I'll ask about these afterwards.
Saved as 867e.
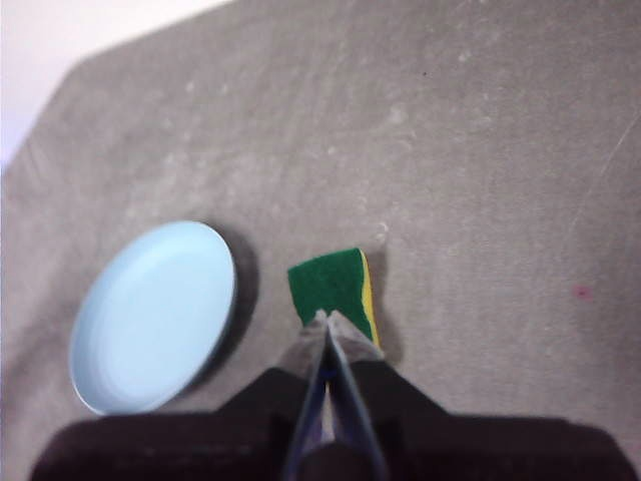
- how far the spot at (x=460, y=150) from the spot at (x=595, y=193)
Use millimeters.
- 115 mm.
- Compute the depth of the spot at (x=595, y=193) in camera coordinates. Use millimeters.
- 331 mm.
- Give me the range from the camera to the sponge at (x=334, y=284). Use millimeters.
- 360 mm.
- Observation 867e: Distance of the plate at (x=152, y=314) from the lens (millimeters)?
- 472 mm.
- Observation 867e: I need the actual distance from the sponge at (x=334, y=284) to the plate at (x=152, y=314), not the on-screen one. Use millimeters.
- 222 mm.
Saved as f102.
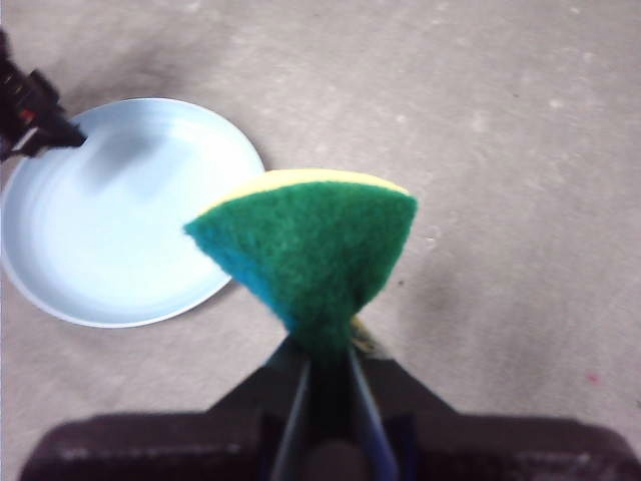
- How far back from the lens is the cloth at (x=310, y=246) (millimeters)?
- 95 mm.
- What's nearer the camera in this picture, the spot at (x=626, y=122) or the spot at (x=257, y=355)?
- The spot at (x=257, y=355).
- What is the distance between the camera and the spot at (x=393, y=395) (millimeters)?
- 86 mm.
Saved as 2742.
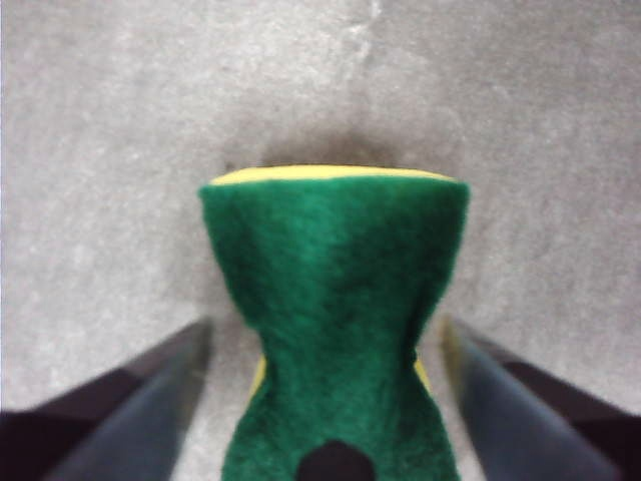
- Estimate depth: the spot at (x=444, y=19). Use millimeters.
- 139 mm.
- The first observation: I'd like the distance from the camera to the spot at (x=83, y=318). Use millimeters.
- 490 mm.
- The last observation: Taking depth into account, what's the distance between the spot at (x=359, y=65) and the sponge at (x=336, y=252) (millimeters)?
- 68 mm.
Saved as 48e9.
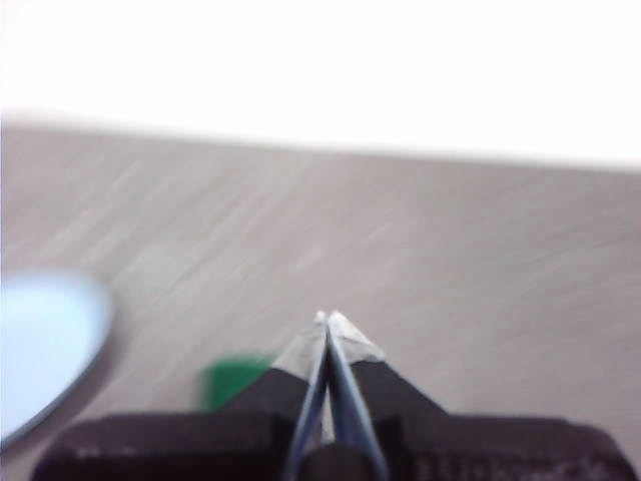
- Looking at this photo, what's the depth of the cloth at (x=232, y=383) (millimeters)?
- 331 mm.
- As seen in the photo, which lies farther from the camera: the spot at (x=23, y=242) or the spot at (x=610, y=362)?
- The spot at (x=23, y=242).
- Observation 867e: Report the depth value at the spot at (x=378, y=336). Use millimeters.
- 350 mm.
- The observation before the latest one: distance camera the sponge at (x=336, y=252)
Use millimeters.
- 104 mm.
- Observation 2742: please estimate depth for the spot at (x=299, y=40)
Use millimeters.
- 141 mm.
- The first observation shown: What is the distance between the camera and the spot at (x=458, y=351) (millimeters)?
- 323 mm.
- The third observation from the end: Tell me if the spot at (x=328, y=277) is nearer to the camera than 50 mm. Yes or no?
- No.
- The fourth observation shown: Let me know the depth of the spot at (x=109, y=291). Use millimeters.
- 469 mm.
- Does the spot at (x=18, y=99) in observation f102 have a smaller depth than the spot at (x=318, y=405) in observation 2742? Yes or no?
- No.
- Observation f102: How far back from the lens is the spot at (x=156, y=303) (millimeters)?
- 339 mm.
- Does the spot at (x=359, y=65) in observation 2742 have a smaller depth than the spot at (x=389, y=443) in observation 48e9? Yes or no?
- No.
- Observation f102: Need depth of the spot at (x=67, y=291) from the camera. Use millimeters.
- 336 mm.
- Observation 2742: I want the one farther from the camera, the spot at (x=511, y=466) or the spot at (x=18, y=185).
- The spot at (x=18, y=185).
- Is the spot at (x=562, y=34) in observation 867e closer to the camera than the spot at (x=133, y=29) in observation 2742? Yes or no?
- No.
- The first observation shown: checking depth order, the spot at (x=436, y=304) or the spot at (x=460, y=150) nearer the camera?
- The spot at (x=436, y=304).
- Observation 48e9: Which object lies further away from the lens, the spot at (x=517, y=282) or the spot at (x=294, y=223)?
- The spot at (x=294, y=223).
